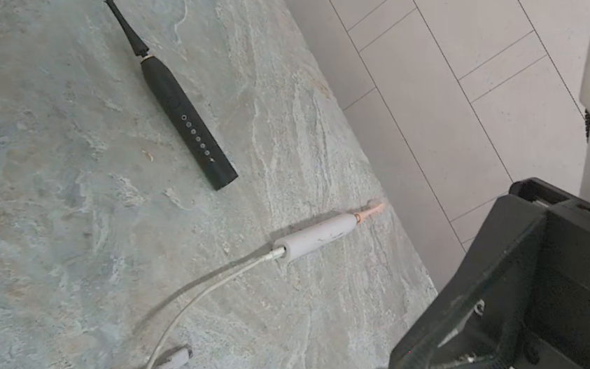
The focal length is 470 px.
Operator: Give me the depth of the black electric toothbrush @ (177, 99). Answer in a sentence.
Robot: The depth of the black electric toothbrush @ (177, 99) is 47.7 cm.
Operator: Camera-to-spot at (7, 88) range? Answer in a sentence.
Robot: From where the picture was taken, the spot at (7, 88) is about 40.2 cm away.
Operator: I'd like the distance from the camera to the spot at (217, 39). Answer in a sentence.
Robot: The scene depth at the spot at (217, 39) is 57.7 cm.
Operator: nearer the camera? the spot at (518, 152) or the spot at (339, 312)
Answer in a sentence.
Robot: Checking the spot at (518, 152) against the spot at (339, 312), the one with less depth is the spot at (339, 312).
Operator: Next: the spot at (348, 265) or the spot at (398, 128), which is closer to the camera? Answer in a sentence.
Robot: Between the spot at (348, 265) and the spot at (398, 128), the one more in the foreground is the spot at (348, 265).
